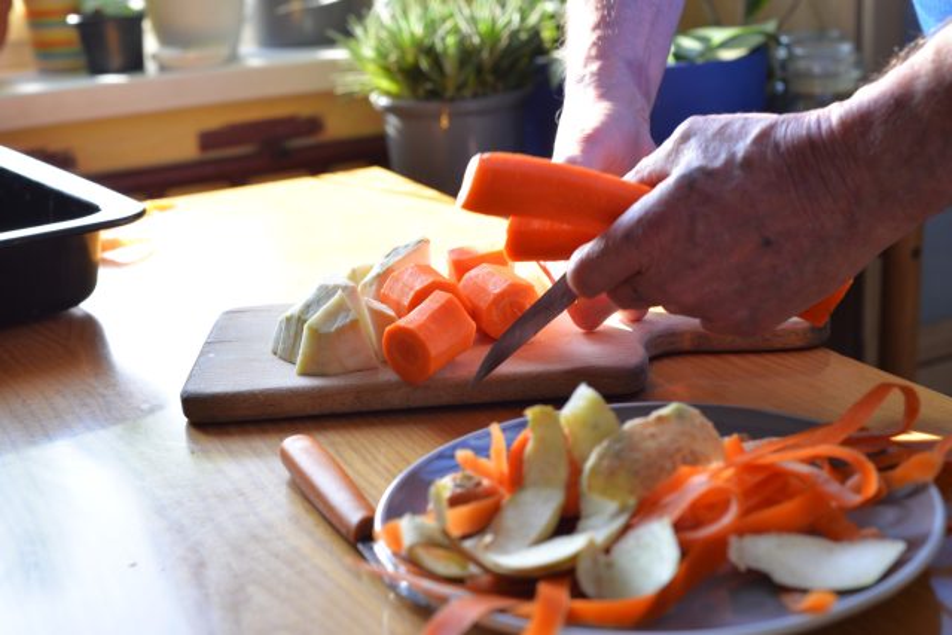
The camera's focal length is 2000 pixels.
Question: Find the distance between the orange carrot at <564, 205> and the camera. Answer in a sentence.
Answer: The camera sees the orange carrot at <564, 205> at a depth of 41 inches.

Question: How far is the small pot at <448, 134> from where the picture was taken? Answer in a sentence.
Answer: The small pot at <448, 134> lies at roughly 69 inches from the camera.

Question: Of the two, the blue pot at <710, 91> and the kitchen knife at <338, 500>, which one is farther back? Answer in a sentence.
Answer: For the blue pot at <710, 91> versus the kitchen knife at <338, 500>, the deeper object is the blue pot.

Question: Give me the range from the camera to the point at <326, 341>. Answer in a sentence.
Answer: Measured from the camera, the point at <326, 341> is 43 inches away.

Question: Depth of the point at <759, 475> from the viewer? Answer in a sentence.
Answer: The point at <759, 475> is at a depth of 36 inches.

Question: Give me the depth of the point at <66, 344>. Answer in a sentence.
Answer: The point at <66, 344> lies at roughly 48 inches from the camera.

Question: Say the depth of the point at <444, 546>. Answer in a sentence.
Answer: The range from the camera to the point at <444, 546> is 35 inches.

